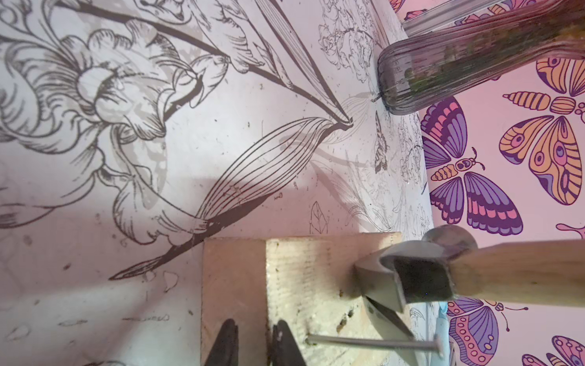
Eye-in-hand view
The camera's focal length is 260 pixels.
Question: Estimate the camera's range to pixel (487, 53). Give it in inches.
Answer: It's 14.6 in away.

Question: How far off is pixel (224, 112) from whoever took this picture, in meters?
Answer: Depth: 0.145 m.

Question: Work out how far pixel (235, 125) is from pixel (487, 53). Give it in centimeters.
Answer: I get 37.4 cm.

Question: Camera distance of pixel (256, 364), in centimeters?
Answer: 9.6 cm.

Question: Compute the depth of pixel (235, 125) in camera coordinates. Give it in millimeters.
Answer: Somewhere near 150 mm.

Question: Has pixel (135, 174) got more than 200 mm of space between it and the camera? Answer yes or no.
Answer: No.

